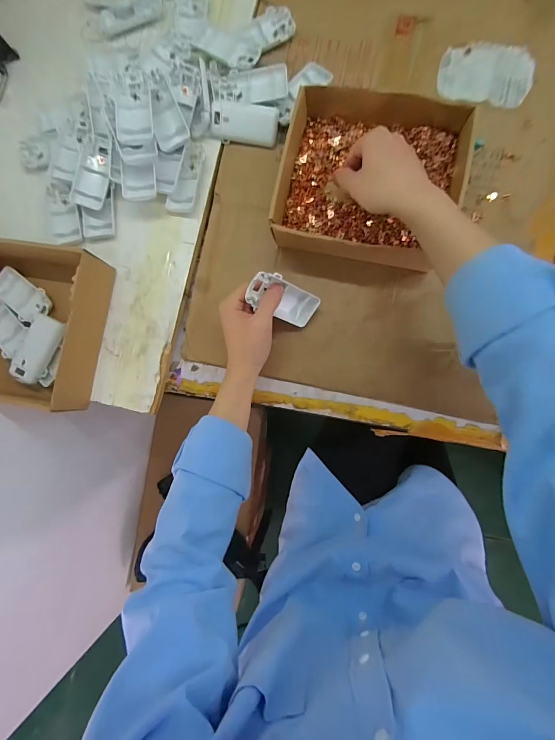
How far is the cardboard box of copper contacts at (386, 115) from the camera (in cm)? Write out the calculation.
Edges: (280, 158), (464, 192)
Physical size ~ 22.8 cm
Size in the image = sqrt((464 - 280)**2 + (192 - 158)**2) = 187 px
Focal length ~ 340 px
Distance from the camera = focal length * physical size / size in the image = 340 * 22.8 / 187 = 41.5 cm
